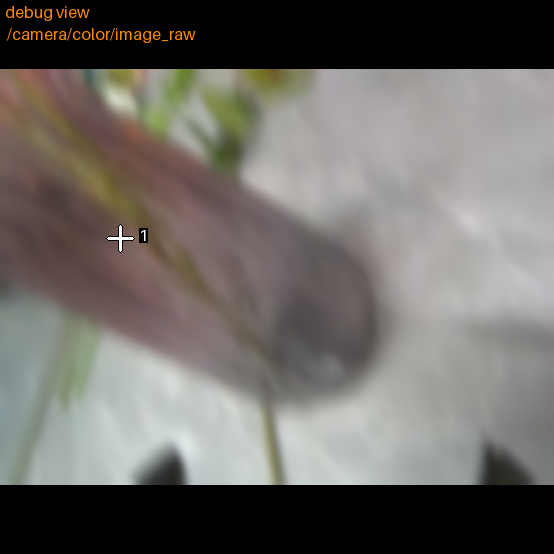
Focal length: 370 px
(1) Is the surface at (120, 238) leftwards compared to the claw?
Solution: Yes
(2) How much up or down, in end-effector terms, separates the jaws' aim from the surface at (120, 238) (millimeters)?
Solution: 41 millimetres up
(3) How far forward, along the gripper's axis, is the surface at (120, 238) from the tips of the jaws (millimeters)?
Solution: 46 millimetres
